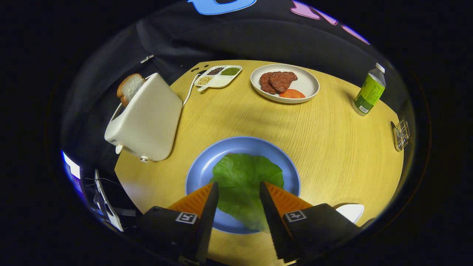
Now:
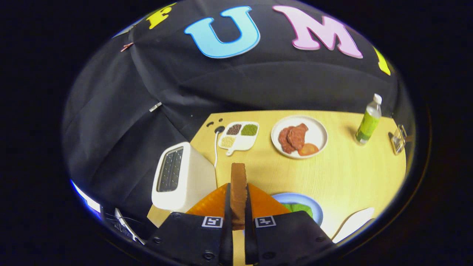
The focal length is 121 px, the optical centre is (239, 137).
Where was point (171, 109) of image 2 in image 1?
[162, 60]
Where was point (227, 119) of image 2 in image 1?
[213, 64]
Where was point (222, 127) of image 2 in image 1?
[205, 70]
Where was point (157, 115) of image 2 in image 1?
[147, 67]
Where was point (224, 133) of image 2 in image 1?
[204, 74]
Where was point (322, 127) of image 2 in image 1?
[314, 79]
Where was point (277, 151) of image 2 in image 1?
[254, 90]
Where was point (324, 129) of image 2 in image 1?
[316, 81]
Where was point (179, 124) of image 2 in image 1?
[168, 73]
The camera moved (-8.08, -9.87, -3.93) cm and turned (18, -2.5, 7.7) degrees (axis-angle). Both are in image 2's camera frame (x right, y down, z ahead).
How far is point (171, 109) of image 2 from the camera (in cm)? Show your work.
In image 1: (162, 60)
Lens distortion: too large to triangulate
Depth by eye ≈ 72.3 cm
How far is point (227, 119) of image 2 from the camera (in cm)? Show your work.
In image 1: (213, 64)
Lens distortion: too large to triangulate
Depth by eye ≈ 59.5 cm
